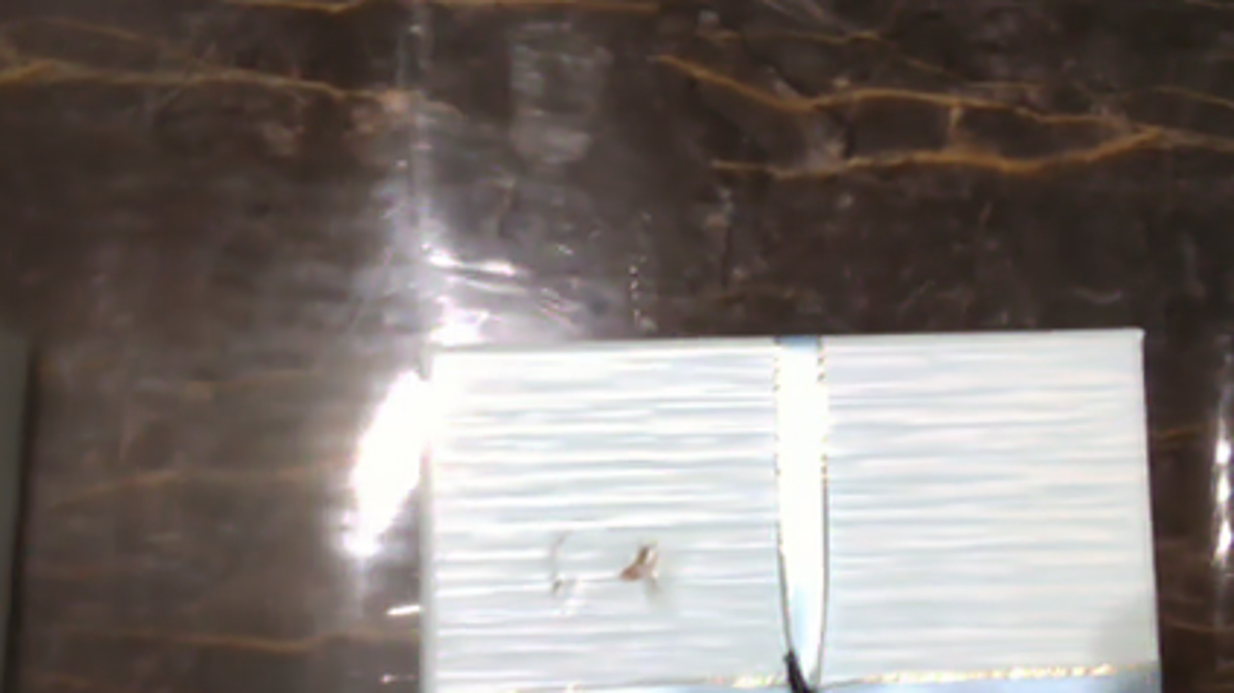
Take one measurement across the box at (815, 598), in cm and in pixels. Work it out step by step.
Real size: about 14.9 cm
Endpoints: (424, 618), (1151, 582)
Apparent size = sqrt((1151 - 424)^2 + (618 - 582)^2) = 728 px
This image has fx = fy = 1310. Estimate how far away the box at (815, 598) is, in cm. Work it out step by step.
Distance = focal length * real size / apparent size = 1310 * 14.9 / 728 = 26.8 cm
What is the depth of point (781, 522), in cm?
26.8
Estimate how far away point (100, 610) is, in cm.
29.3
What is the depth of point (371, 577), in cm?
29.6
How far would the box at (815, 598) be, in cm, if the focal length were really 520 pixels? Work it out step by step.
Distance = focal length * real size / apparent size = 520 * 14.9 / 728 = 10.6 cm
